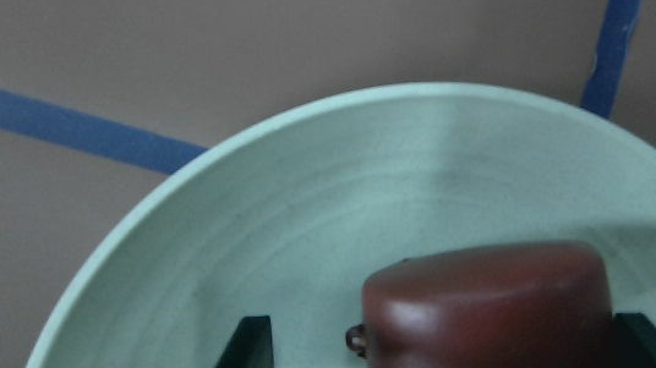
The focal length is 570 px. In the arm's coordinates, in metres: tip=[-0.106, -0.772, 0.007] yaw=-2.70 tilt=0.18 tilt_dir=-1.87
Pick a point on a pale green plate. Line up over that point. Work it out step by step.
Pale green plate: pixel (351, 184)
Where the gripper would land: (438, 328)
Offset right in the image ≈ -0.024 m
Offset up in the image ≈ 0.042 m
Image right, in the arm's axes = (cos(yaw), sin(yaw)) = (cos(-2.70), sin(-2.70)) = (-0.904, -0.427)
Image up, in the arm's axes = (-sin(yaw), cos(yaw)) = (0.427, -0.904)
Move = offset right × image right + offset up × image up = -0.024 × (-0.904, -0.427) + 0.042 × (0.427, -0.904) = (0.040, -0.028) m
Target = tip + move = (-0.106, -0.772) + (0.040, -0.028) = (-0.066, -0.800) m
Distance to move = √(0.040² + (-0.028)²) = 0.049 m
Already lined up (within 0.02 m)? 0.049 ≥ 0.02, so no
